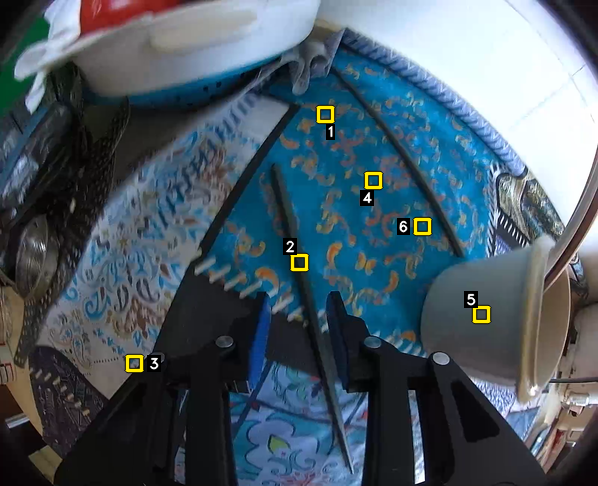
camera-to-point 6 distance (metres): 0.159
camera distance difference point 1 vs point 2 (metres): 0.029
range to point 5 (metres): 0.087
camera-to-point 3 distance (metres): 0.104
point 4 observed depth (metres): 0.159
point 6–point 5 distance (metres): 0.087
